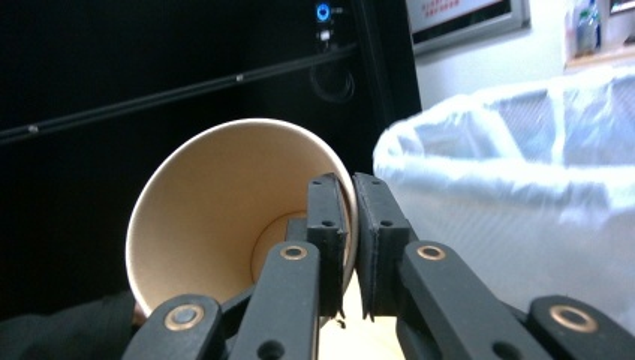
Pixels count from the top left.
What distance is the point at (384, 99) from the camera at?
185.3 centimeters.
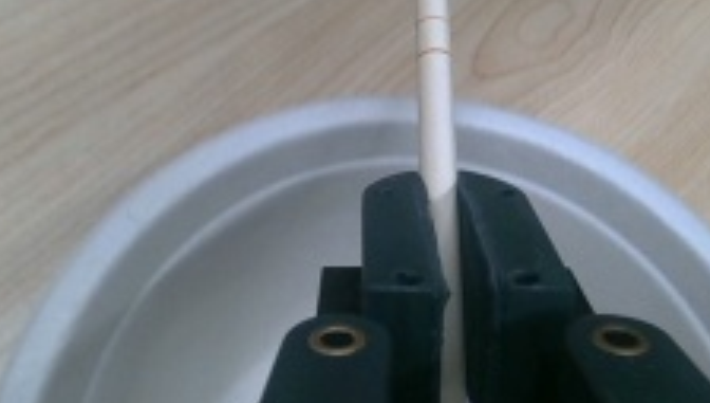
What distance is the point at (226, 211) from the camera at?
12.2 centimeters.
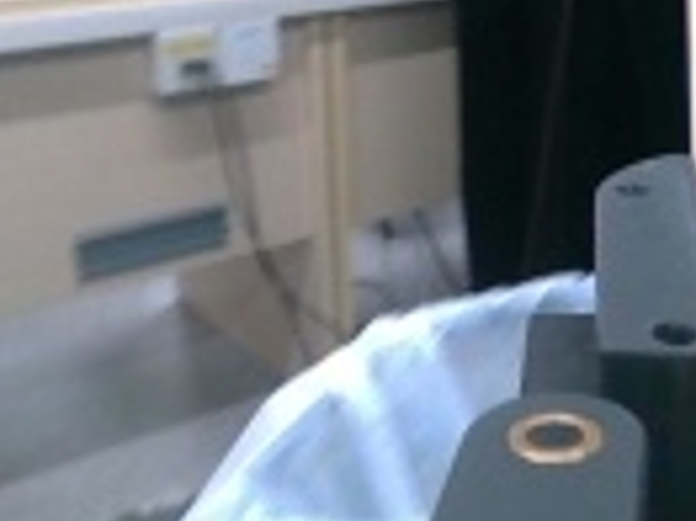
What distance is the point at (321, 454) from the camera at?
31.7 centimeters.
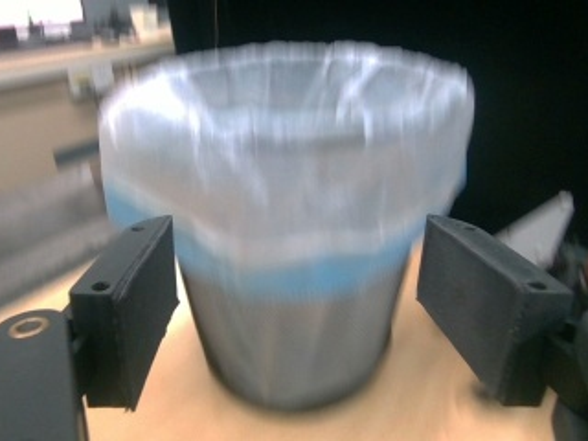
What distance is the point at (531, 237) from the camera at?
36.4 centimeters.
